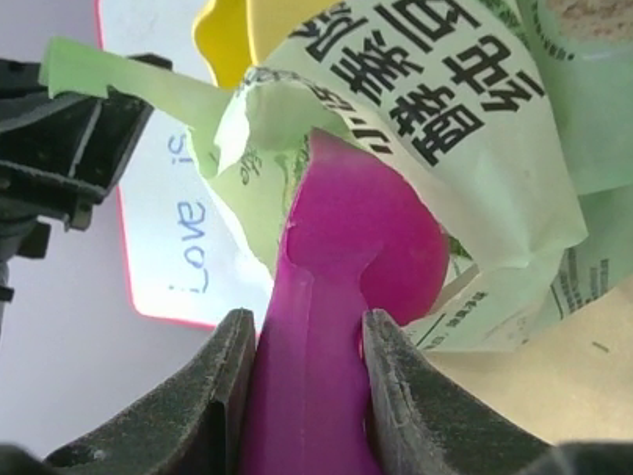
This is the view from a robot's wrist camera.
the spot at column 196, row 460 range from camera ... 0.072 m
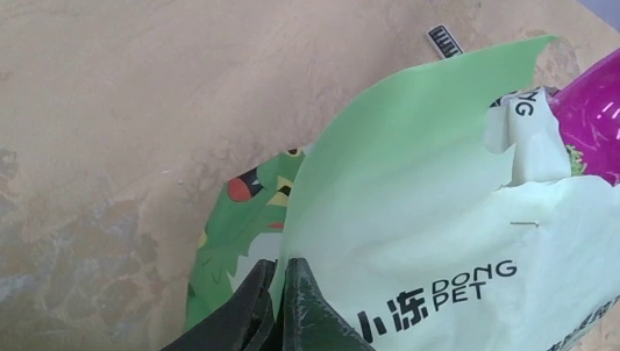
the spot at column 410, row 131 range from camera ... 0.167 m
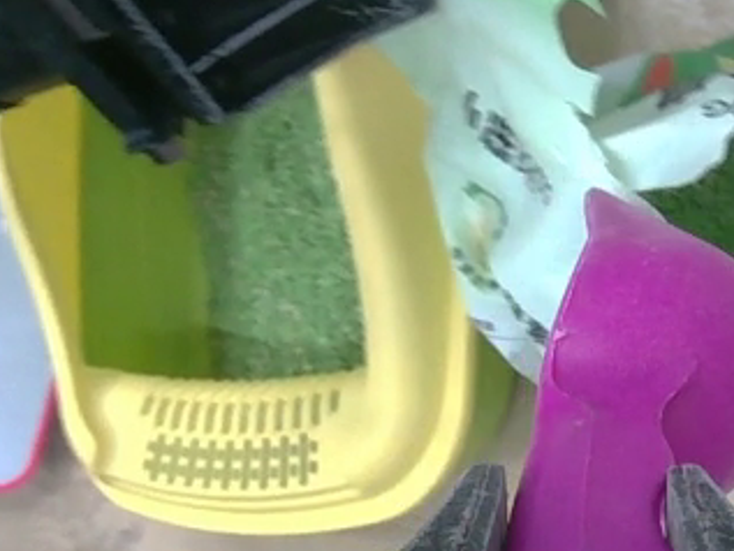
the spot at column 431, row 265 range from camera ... 0.448 m
